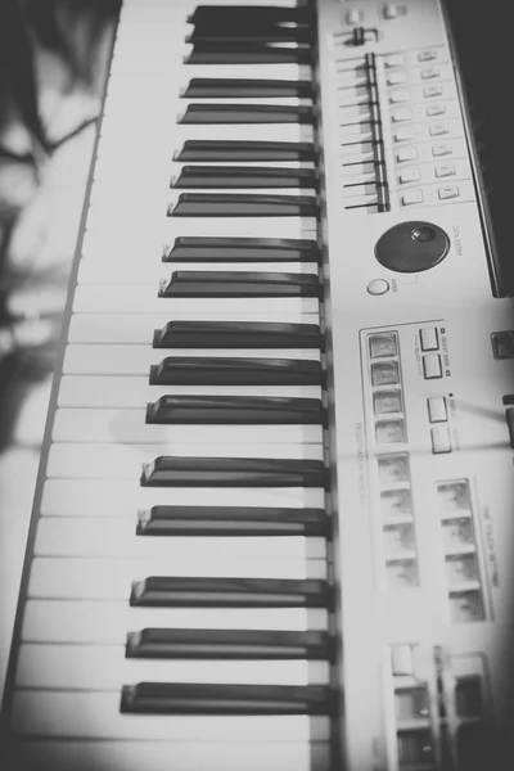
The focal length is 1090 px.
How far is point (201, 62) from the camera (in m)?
0.68
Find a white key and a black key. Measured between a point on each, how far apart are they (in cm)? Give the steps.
White key: at (145, 725), depth ≈ 46.7 cm
Black key: at (228, 698), depth ≈ 46.9 cm
Difference across the image ≈ 3.7 cm
Depth difference = 46.9 − 46.7 = 0.2 cm
Distance = √(difference across the image² + depth difference²) = √(3.7² + 0.2²) = 3.7 cm
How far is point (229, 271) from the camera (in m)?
0.58
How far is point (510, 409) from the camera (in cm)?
49.1
